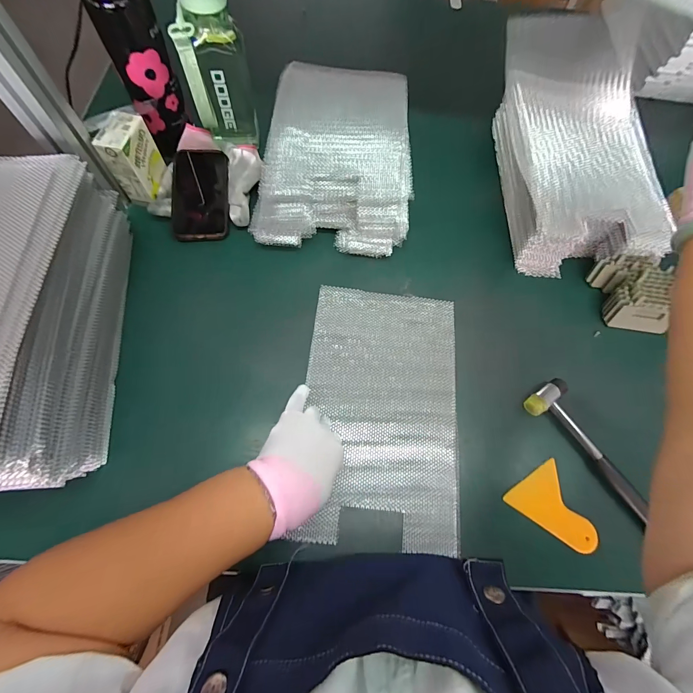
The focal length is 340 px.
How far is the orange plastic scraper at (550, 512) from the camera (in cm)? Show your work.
Edges: (532, 470), (588, 554)
Actual span ≈ 12.2 cm
Span in the image = √((588 - 532)² + (554 - 470)²) = 101 px
Depth = focal length × actual span / span in the image = 340 × 12.2 / 101 = 41.1 cm
